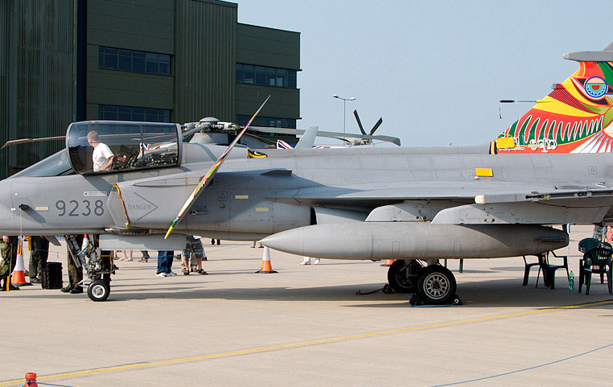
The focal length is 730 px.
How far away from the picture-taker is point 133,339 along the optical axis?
8.67 m

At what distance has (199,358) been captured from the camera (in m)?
7.52

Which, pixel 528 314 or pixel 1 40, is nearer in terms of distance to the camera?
pixel 528 314

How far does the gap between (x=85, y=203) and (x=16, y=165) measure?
116 ft

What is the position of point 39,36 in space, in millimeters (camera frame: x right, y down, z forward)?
(-16819, -9890, 45836)

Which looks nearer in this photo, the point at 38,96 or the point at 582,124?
the point at 582,124

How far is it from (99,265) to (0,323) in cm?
273

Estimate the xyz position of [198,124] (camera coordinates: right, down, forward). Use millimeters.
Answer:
(-3695, -2359, 24951)

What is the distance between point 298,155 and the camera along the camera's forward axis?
513 inches

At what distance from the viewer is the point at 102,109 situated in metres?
49.9

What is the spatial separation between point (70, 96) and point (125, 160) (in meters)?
37.3

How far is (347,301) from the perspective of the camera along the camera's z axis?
12.6 meters

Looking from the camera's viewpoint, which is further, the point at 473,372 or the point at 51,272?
the point at 51,272

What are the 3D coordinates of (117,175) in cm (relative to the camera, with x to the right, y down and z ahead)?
(-314, -29, 1208)

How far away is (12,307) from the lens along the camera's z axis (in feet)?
37.8

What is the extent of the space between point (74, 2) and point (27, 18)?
3.17 m

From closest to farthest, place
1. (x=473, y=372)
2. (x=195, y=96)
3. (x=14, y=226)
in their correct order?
1. (x=473, y=372)
2. (x=14, y=226)
3. (x=195, y=96)

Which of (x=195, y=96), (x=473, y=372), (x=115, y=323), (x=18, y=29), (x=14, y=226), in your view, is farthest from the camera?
(x=195, y=96)

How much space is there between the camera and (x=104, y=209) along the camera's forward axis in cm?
1208

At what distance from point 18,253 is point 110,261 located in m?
3.48

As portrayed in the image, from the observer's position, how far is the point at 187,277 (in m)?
17.0

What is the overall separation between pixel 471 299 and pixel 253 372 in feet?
23.4

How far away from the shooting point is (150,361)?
7.39 m
